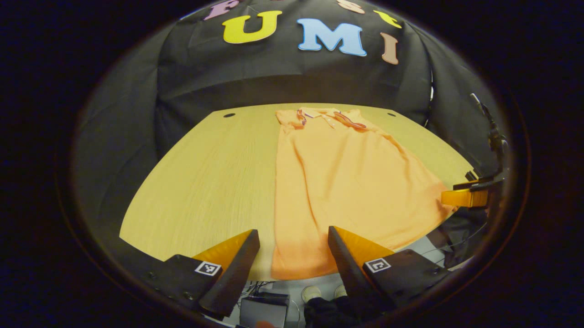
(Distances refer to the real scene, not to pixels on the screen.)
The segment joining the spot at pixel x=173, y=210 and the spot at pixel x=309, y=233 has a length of 10 inches.
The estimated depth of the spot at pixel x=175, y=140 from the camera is 32 inches.
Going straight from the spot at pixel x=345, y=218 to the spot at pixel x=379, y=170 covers 6 inches.
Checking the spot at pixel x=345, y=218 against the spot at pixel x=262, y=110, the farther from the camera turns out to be the spot at pixel x=262, y=110.
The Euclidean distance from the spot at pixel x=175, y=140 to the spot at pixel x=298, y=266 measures 46 inches.
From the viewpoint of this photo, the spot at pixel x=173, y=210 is 8 inches away.
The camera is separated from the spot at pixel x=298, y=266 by 5 inches.
